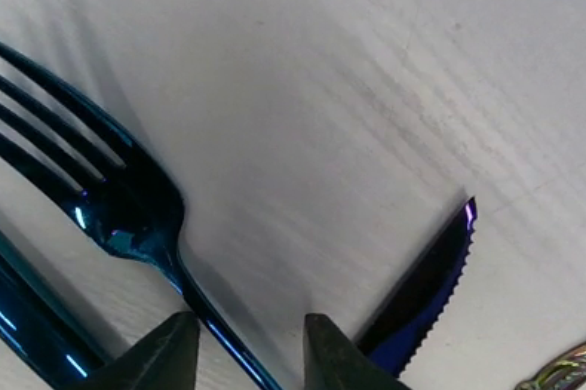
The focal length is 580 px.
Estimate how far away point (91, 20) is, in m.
0.110
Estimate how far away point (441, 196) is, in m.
0.139
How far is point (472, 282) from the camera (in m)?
0.153
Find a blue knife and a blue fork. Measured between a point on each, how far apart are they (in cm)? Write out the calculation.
Blue knife: at (2, 285), depth ≈ 13.3 cm
Blue fork: at (126, 203), depth ≈ 12.8 cm
Offset in the image plane ≈ 3.5 cm
Depth offset = 13.3 − 12.8 = 0.5 cm
Distance = √(offset in the image plane² + depth offset²) = √(3.5² + 0.5²) = 3.5 cm
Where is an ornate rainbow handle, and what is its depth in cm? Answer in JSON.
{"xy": [582, 362], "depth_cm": 17.1}
